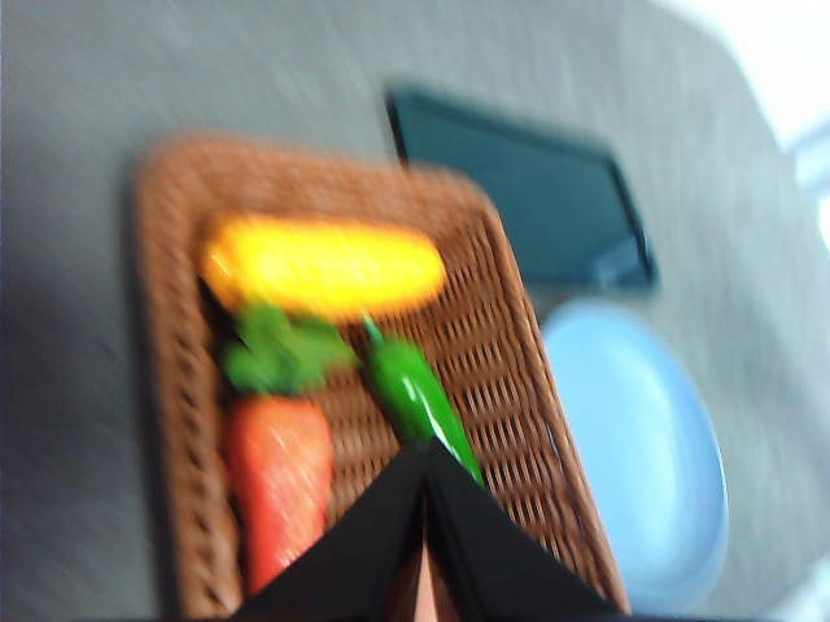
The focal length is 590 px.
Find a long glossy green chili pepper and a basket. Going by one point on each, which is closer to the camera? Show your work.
Long glossy green chili pepper: at (407, 385), depth ~ 28.9 cm
Basket: at (476, 333), depth ~ 33.8 cm
Depths: 28.9 < 33.8
Closer to the camera: long glossy green chili pepper
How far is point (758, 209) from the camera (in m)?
0.785
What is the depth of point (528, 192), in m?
0.483
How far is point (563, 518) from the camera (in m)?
0.303
